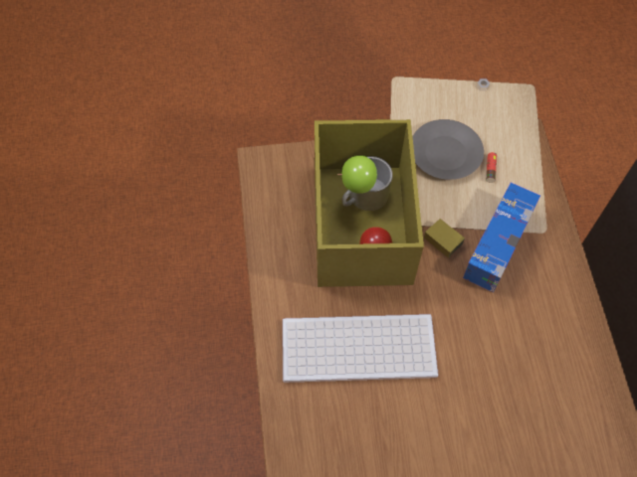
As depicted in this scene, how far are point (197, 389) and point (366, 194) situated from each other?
3.448ft

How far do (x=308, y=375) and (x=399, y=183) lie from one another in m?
0.492

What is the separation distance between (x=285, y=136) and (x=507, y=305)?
1.450 metres

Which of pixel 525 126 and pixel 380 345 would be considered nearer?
pixel 380 345

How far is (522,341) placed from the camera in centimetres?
155.1

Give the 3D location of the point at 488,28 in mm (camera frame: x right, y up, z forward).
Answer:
(684, 848, 3108)

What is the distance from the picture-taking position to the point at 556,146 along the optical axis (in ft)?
9.288

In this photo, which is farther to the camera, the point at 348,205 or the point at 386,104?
the point at 386,104

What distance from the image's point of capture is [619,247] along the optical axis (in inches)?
87.03

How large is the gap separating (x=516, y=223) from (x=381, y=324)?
1.153 ft

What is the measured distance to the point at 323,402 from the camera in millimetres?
1488

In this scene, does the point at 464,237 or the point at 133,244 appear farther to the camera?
the point at 133,244

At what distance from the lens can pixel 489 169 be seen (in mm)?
1724

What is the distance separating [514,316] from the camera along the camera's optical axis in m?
1.577

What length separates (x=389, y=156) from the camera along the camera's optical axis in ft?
5.590

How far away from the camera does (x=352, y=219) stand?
1678 millimetres

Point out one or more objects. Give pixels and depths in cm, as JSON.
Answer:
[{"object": "keyboard", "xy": [358, 348], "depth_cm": 152.4}, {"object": "block", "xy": [444, 238], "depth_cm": 163.0}]

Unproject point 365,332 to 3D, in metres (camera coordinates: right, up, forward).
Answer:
(0.094, -0.188, 1.540)
